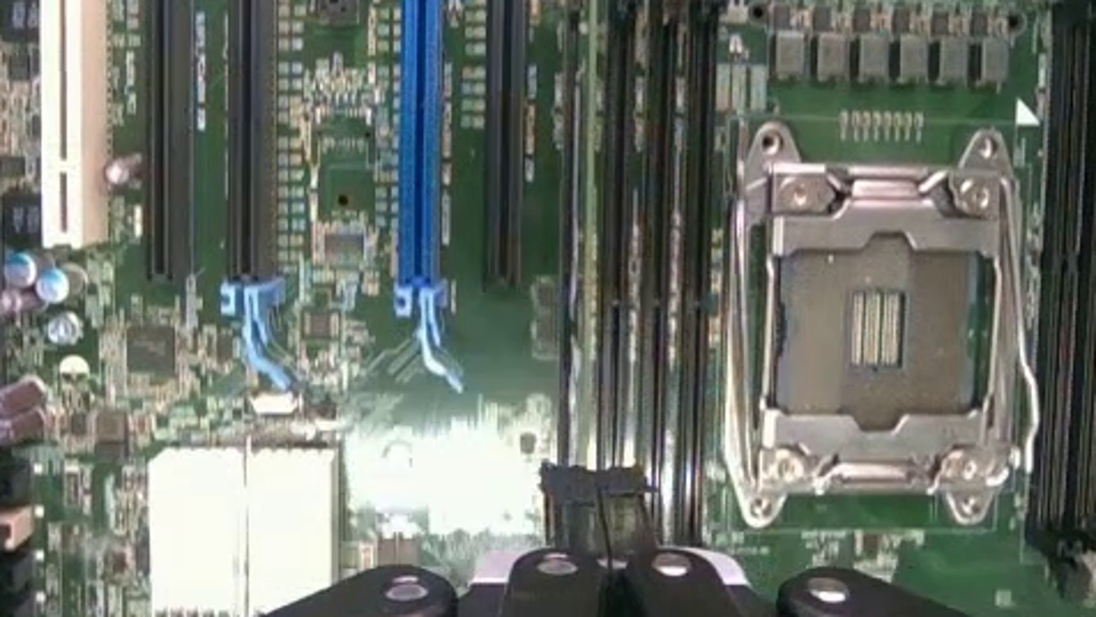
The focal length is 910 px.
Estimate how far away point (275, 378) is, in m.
0.21
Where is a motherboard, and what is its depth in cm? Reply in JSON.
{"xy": [353, 224], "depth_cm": 22.8}
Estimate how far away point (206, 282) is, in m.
0.23
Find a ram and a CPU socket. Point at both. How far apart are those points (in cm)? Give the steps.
Ram: at (581, 224), depth ≈ 22.8 cm
CPU socket: at (876, 325), depth ≈ 23.3 cm
Difference in the image plane ≈ 8.0 cm
Depth difference = 23.3 − 22.8 = 0.5 cm
Straight-line distance = √(difference in the image plane² + depth difference²) = √(8.0² + 0.5²) = 8.0 cm
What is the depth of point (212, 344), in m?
0.23
